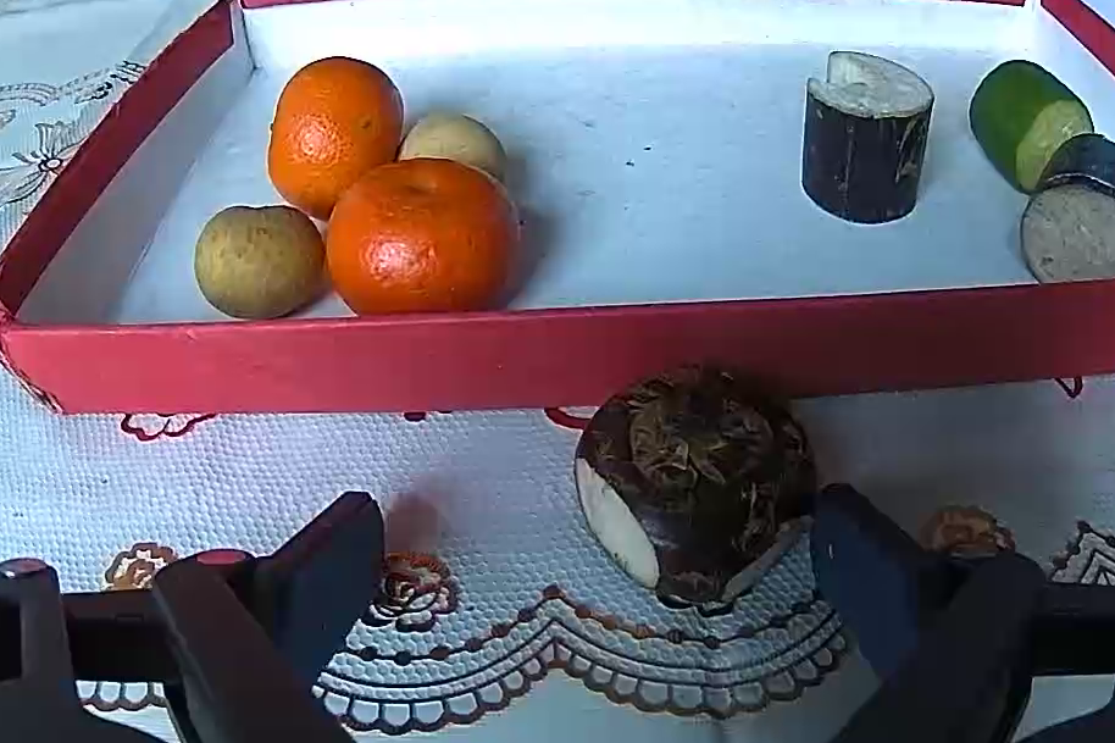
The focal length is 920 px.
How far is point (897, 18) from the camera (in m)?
0.32
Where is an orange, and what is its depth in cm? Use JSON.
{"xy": [425, 234], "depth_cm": 19.2}
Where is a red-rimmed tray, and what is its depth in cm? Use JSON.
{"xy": [642, 86], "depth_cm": 30.5}
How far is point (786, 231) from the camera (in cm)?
23.9
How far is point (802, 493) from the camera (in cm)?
14.7
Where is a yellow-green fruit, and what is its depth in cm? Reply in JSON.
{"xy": [255, 262], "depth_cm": 19.8}
